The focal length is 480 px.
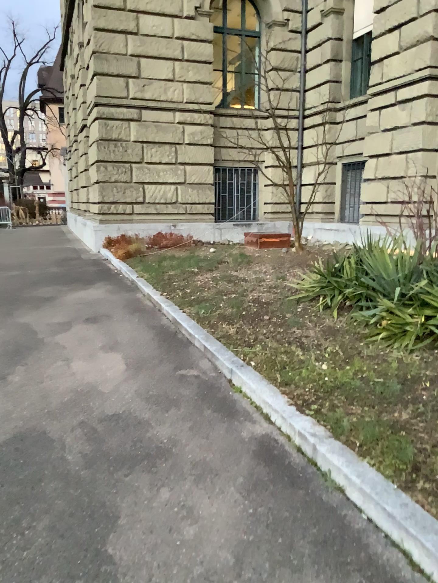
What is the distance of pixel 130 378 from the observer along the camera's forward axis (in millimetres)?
3889

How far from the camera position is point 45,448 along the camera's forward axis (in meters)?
2.81

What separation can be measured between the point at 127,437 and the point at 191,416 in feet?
1.54

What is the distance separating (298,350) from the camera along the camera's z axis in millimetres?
4219

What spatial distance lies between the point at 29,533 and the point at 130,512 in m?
0.44

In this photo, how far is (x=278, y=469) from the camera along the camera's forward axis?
2617 mm

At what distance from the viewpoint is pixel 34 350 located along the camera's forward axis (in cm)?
455

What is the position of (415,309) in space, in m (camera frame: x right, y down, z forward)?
(1.78, 0.22, 4.36)

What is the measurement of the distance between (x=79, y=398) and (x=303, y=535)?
77.8 inches

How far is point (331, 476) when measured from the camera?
244 centimetres

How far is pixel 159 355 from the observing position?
4.42 metres

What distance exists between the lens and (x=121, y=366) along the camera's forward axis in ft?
13.6

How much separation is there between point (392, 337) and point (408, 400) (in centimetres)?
136

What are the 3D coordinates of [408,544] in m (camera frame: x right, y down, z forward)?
(0.77, 1.04, 1.94)

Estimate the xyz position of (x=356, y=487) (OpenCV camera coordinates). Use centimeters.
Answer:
(65, 95, 227)

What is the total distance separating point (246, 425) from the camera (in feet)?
10.2

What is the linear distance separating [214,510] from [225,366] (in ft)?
5.50

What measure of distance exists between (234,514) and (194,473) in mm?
388
